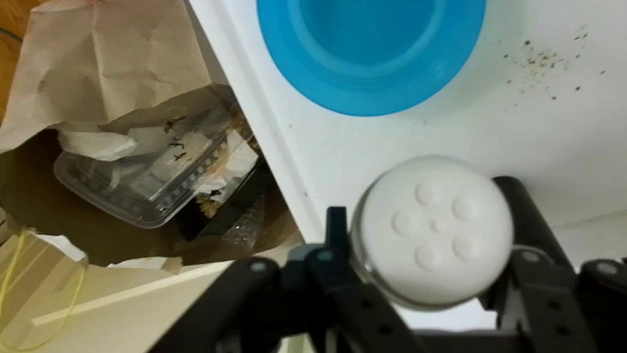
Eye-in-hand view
* **the grey bottle seen at (436, 230) vs the surface at (169, 264) closest:** the grey bottle seen at (436, 230)
* **distance camera to the surface at (478, 237):** 11 cm
* **measured depth of the surface at (25, 219):** 46 cm
* **camera-to-surface at (381, 185) distance:** 12 cm
* **depth of the surface at (388, 265):** 11 cm
* **distance camera to the surface at (314, 222):** 37 cm
* **the surface at (423, 323) depth estimate:** 42 cm
